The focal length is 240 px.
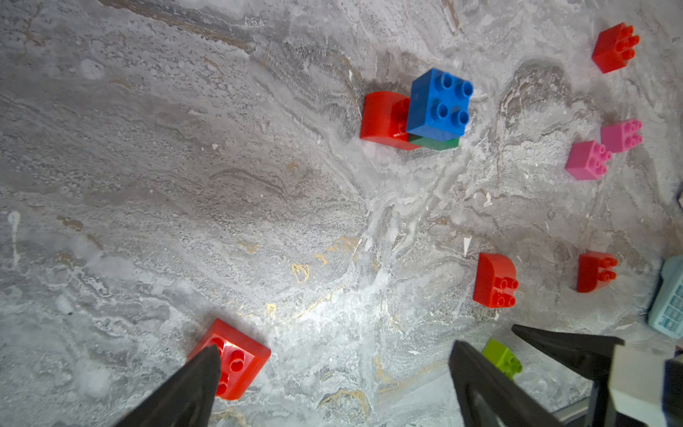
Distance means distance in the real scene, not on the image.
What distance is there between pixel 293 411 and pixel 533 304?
0.286m

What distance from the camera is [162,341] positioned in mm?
155

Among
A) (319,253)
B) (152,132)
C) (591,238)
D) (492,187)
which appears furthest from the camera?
(591,238)

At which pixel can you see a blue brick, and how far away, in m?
(440, 104), 0.139 m

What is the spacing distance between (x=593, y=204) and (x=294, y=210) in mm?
380

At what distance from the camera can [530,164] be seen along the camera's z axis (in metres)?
0.258

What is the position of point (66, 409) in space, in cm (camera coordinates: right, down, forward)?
(-16.0, 10.7, 14.1)

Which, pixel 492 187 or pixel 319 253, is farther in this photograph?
pixel 492 187

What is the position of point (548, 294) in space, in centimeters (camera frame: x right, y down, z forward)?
(25.9, 8.6, 28.9)

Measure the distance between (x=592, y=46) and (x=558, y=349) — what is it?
31.6 centimetres

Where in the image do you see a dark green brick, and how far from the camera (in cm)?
(434, 143), 17.5 cm

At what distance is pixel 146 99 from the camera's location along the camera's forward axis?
0.142 meters

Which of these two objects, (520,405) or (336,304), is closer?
(520,405)

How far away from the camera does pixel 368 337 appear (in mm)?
208

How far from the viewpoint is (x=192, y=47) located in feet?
0.482

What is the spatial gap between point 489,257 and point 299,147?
21.1 cm

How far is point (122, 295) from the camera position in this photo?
14.6 cm

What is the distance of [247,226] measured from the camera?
0.167 metres

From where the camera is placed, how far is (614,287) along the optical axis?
1.116 ft

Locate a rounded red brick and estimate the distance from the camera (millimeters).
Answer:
[386, 120], 174 millimeters
